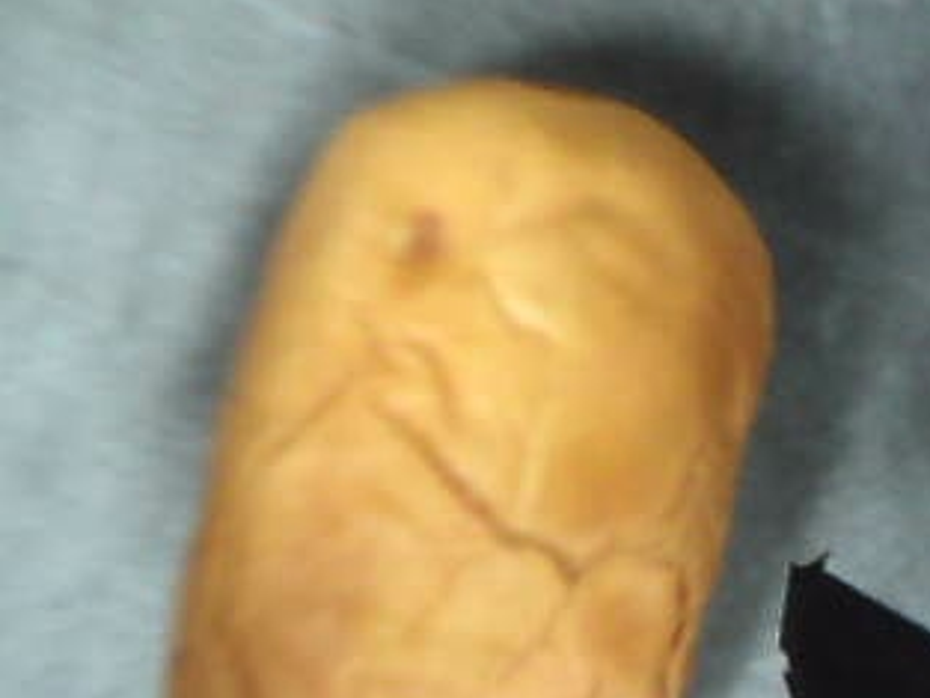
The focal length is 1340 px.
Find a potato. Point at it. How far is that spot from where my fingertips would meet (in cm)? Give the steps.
Where the fingertips would meet: pixel (316, 617), depth ~ 12.3 cm
Potato: pixel (491, 411), depth ~ 11.1 cm
Ahead = object depth - fingertip depth = 11.1 - 12.3 = -1.2 cm
Right of the fingertips ~ 1.4 cm
Down from the fingertips ~ -2.0 cm
Distance = sqrt(ahead**2 + right**2 + down**2) = sqrt((-1.2)**2 + 1.4**2 + (-2.0)**2) = 2.7 cm
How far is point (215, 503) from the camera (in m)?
0.12
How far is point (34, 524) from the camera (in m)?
0.17
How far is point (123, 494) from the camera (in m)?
0.17
